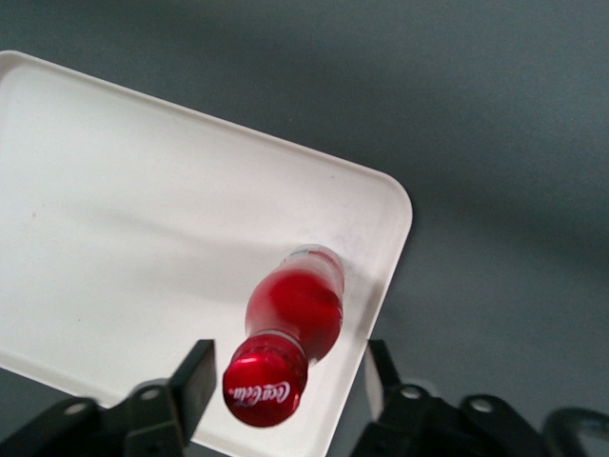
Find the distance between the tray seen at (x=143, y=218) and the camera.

0.316 m

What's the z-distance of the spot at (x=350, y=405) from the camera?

0.317 m

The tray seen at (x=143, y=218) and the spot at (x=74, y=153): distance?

0.083 m

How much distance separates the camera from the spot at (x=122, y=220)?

0.318 m

